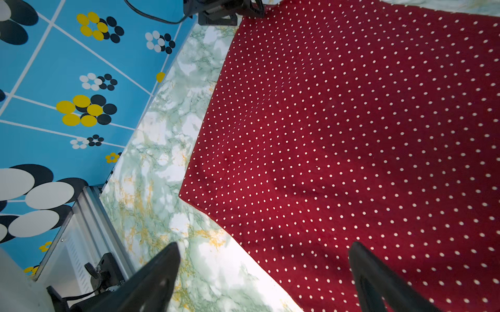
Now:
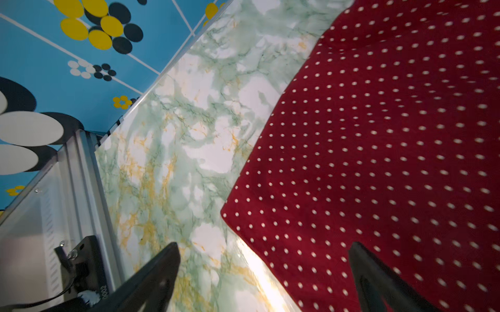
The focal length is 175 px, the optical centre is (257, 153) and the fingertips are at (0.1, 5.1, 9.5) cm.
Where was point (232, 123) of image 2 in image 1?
[181, 148]
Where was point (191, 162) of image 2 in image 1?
[161, 180]
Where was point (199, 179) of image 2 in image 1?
[168, 189]
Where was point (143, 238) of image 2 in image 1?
[141, 240]
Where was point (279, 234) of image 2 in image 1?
[212, 196]
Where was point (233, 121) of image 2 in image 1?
[181, 146]
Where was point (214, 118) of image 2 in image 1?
[171, 148]
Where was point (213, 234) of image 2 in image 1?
[181, 218]
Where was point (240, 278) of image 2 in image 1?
[199, 237]
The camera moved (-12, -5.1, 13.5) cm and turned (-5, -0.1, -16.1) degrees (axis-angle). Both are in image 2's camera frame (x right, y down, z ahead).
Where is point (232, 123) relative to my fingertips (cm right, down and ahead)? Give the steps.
In image 1: (181, 148)
Lens distortion: small
Corrected for the turn = (181, 148) rotated by (5, 0.1, 16.1) degrees = (187, 112)
Disparity in x = 187 − 232 = -45 px
Pixels from centre = 187 − 257 = -70 px
Depth = (focal length × move right − pixels from centre × move ahead) ÷ disparity = (175 × (-12) − (-70) × 13.5) ÷ (-45) = (-2100 − (-945)) ÷ (-45) = -1155 ÷ (-45) = 25.7 cm
Right of the camera ≈ -3.7 cm
Down from the camera ≈ -4.0 cm
From the fingertips = (right, down, depth) − fingertips = (-3.7, -4.0, 25.7) − (0.1, 5.1, 9.5) = (-3.8, -9.1, 16.2) cm
Between the fingers? no
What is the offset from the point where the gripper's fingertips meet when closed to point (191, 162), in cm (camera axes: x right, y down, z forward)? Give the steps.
In image 1: (161, 180)
Lens distortion: small
Corrected for the turn = (161, 180) rotated by (5, 0.1, 16.1) degrees = (160, 137)
Disparity in x = 160 − 191 = -31 px
Pixels from centre = 160 − 257 = -97 px
Depth = (focal length × move right − pixels from centre × move ahead) ÷ disparity = (175 × (-12) − (-97) × 13.5) ÷ (-31) = (-2100 − (-1309.5)) ÷ (-31) = -790.5 ÷ (-31) = 25.5 cm
Right of the camera ≈ -9.8 cm
Down from the camera ≈ 1.2 cm
From the fingertips = (right, down, depth) − fingertips = (-9.8, 1.2, 25.5) − (0.1, 5.1, 9.5) = (-9.9, -3.9, 16.0) cm
Between the fingers? no
